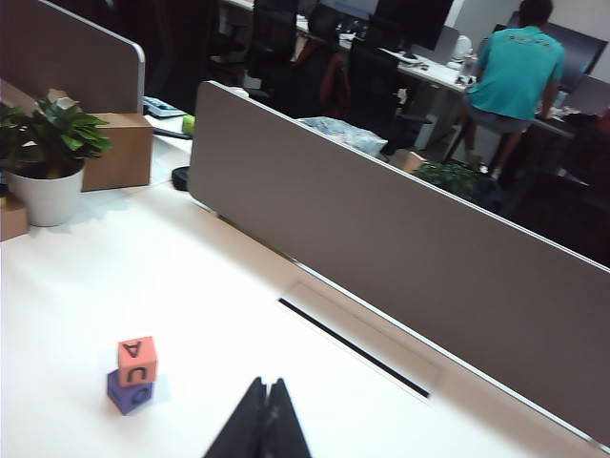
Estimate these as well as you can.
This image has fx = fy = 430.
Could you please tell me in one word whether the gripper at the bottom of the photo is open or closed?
Closed
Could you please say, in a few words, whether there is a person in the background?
Yes, there is.
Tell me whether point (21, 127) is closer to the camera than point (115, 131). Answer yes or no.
Yes
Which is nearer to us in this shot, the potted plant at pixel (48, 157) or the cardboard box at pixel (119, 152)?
The potted plant
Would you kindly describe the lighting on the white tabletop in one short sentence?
The white tabletop is brightly lit and looks overexposed in places.
